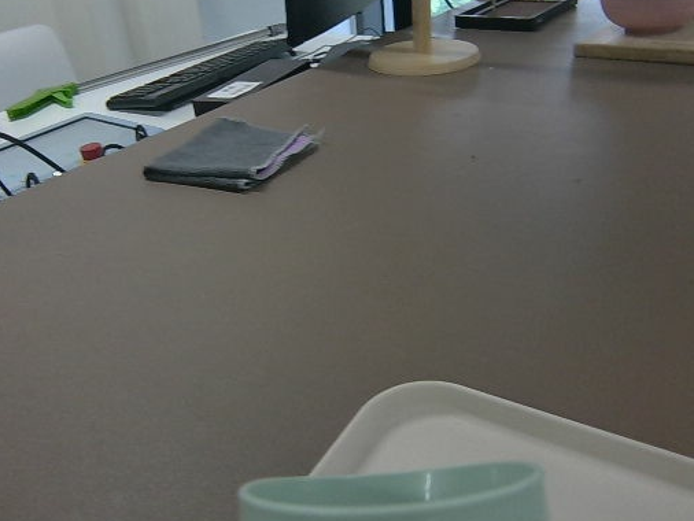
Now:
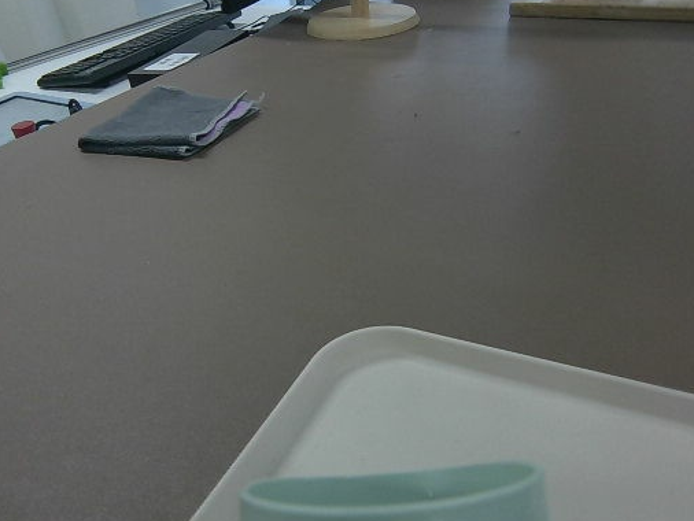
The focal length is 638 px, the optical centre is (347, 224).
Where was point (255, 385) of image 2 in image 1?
[302, 434]
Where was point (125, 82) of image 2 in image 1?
[189, 107]
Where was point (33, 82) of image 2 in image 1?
[102, 103]
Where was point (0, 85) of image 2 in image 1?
[71, 105]
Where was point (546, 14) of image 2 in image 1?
[612, 56]
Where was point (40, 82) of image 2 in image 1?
[108, 104]
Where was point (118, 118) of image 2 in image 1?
[182, 148]
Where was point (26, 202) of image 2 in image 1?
[91, 227]
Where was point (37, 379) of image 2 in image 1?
[91, 410]
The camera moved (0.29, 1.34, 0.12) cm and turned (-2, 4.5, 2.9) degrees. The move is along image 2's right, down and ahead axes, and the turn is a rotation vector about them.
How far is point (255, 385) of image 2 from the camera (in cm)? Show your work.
Same point in image 1: (302, 434)
Lens distortion: small
Corrected for the turn = (302, 434) rotated by (2, -4.5, -2.9) degrees = (262, 414)
Disparity in y = 414 - 385 = 29 px
Pixels from centre = 414 - 224 = 190 px
Depth = (focal length × move down - pixels from centre × move ahead) / disparity = (638 × 1.34 - 190 × 0.12) / 29 = (854.92 - 22.8) / 29 = 832.12 / 29 = 28.7 cm
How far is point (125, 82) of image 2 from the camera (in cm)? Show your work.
Same point in image 1: (189, 107)
Lens distortion: small
Corrected for the turn = (189, 107) rotated by (2, -4.5, -2.9) degrees = (127, 90)
Disparity in y = 90 - 82 = 8 px, too small to triangulate
Estimated depth ≈ 109.0 cm
